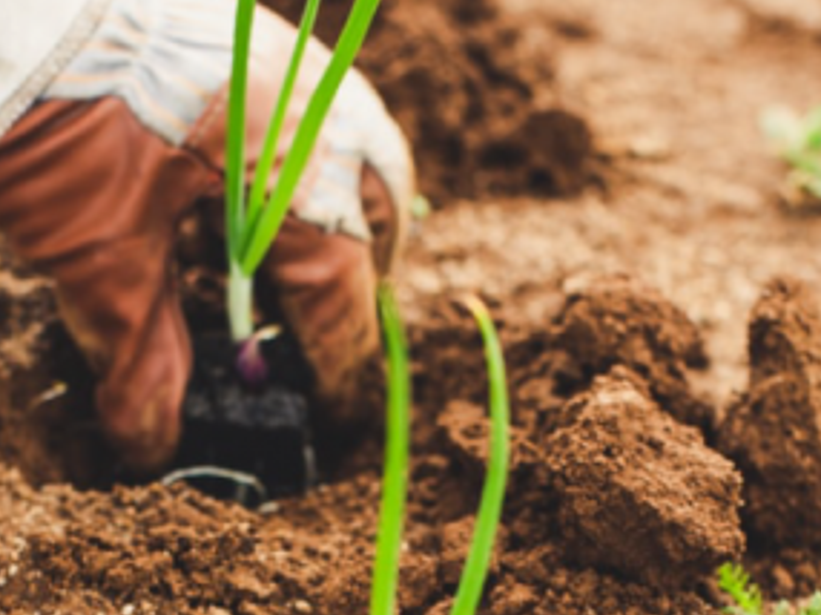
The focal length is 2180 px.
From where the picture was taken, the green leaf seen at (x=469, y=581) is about 45.4 centimeters away.
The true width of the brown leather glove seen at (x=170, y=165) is 12.6 centimeters.
